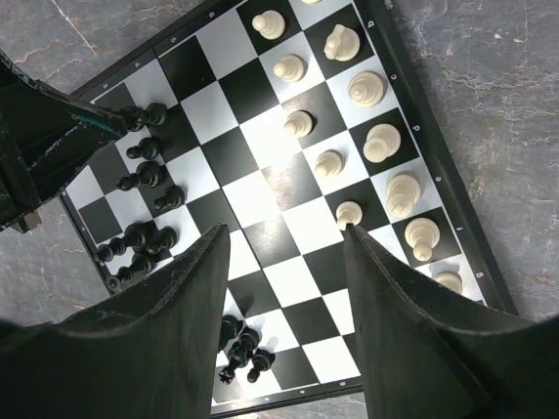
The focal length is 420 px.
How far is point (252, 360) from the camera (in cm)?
31.0
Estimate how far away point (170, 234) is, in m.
0.306
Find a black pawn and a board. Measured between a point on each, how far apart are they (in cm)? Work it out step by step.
Black pawn: at (170, 201), depth: about 29.1 cm
Board: at (199, 69), depth: about 27.1 cm
Difference in the image plane: about 8.9 cm
Depth difference = 29.1 - 27.1 = 2.0 cm
Total distance = sqrt(difference in the image plane^2 + depth difference^2) = sqrt(8.9^2 + 2.0^2) = 9.1 cm
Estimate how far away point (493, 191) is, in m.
0.250
